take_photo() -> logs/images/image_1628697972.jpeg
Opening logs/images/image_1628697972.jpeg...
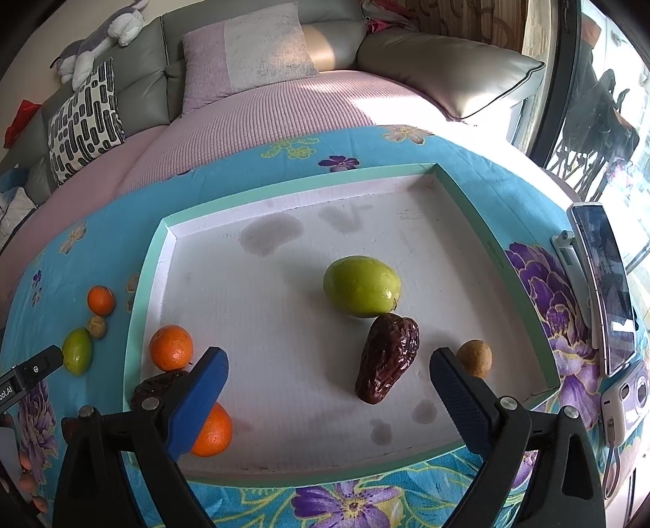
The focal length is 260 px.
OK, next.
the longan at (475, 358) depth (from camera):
12.6 centimeters.
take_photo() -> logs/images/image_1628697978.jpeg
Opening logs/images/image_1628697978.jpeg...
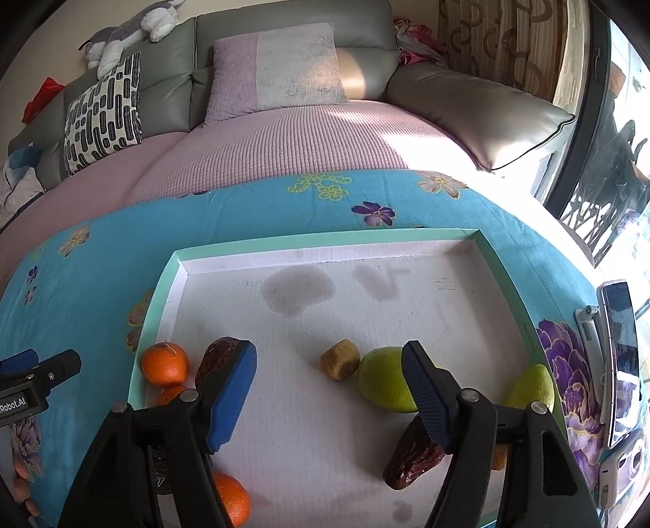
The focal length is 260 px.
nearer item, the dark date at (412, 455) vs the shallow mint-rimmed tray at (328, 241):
The dark date.
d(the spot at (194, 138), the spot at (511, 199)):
67.4 centimeters.
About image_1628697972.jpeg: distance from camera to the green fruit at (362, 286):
15.0 centimeters.
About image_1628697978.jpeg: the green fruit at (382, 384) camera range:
13.1 centimeters.
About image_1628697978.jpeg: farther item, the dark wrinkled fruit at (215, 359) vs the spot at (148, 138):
The spot at (148, 138).
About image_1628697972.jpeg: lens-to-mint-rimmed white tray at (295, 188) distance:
23.3 centimeters.
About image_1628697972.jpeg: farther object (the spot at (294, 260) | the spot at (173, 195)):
The spot at (173, 195).
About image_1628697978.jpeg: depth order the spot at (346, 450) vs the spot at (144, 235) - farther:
The spot at (144, 235).
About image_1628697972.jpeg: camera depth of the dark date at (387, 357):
13.0 centimeters.
